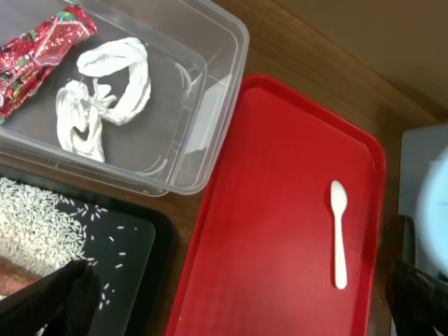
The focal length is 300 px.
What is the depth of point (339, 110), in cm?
49.5
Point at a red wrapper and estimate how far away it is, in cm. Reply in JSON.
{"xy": [0, 78], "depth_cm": 27.4}
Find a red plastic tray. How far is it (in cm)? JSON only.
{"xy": [257, 289], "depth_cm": 38.1}
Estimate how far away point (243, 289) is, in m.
0.372
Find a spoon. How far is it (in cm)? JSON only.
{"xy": [338, 191], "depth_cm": 46.1}
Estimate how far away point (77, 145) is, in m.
0.293
